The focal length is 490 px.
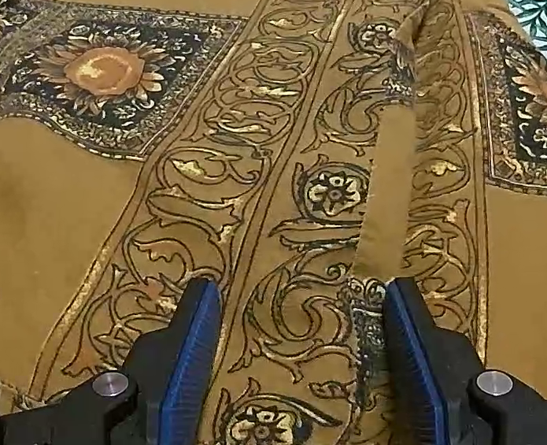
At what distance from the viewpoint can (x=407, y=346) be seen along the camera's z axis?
90mm

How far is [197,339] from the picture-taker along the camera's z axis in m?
0.094

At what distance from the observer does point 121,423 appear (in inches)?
2.85

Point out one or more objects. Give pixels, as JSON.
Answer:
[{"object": "palm-leaf cloth", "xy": [544, 16]}]

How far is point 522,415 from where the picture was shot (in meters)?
0.066

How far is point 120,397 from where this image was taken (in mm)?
75

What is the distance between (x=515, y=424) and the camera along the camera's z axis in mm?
65

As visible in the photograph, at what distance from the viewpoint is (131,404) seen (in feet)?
0.246
